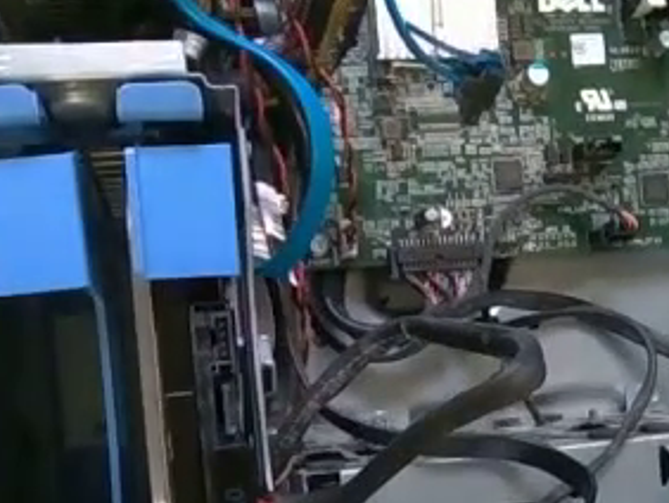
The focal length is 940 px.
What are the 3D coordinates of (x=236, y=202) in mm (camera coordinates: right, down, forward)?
(-20, -9, 191)

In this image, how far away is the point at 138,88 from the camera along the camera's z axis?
186 millimetres

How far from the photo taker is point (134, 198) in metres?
0.186

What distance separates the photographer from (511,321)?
0.337 metres

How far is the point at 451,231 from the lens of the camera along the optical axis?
339 mm

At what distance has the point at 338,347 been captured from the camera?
0.320 metres

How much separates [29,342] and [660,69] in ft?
0.823

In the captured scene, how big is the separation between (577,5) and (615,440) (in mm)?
177

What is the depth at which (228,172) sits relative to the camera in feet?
0.627

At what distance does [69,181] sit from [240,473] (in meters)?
0.066

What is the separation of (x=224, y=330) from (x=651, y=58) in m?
0.241

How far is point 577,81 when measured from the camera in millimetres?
357

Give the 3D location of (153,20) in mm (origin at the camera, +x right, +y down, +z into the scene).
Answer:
(-57, -72, 310)

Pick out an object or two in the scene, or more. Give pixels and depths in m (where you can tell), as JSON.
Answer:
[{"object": "loose black cables", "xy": [511, 368]}, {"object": "disk", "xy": [202, 397], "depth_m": 0.188}]

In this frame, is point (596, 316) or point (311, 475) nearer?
point (311, 475)

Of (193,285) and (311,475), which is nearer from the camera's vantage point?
(193,285)

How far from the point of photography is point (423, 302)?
334 mm

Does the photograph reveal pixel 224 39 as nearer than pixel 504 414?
Yes
